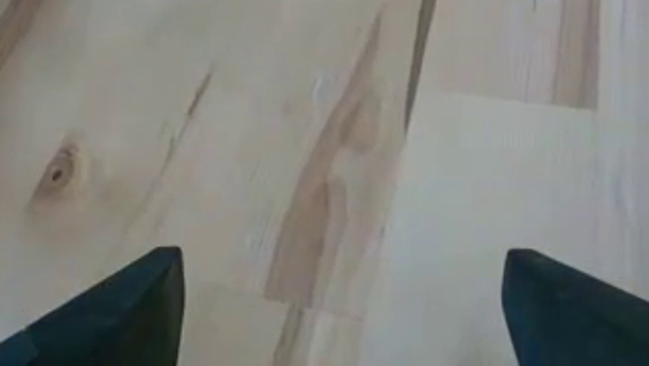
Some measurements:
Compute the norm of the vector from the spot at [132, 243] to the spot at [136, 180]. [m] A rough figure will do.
0.02 m
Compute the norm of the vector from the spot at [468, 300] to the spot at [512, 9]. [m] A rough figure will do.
0.09 m
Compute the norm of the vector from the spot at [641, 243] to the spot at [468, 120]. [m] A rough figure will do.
0.05 m
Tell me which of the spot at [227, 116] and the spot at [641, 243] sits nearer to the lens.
the spot at [641, 243]
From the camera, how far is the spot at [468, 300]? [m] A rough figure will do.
0.14 m
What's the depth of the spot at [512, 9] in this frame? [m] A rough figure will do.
0.18 m
